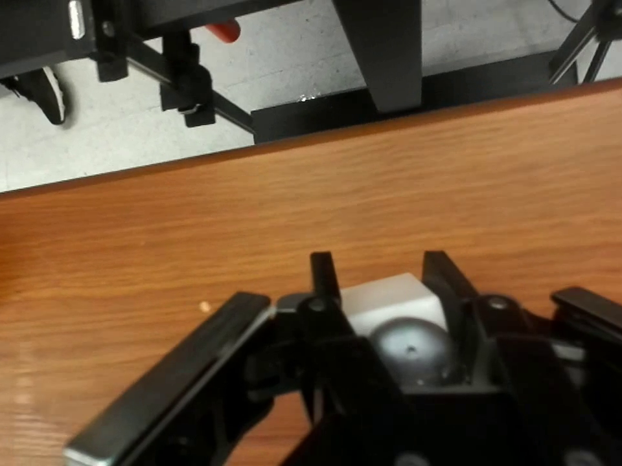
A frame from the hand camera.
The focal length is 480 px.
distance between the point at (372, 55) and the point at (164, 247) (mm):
430
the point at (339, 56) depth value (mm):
979
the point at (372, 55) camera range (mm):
586
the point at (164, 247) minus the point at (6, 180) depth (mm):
-938
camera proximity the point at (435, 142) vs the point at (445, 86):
point at (435, 142)
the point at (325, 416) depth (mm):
91
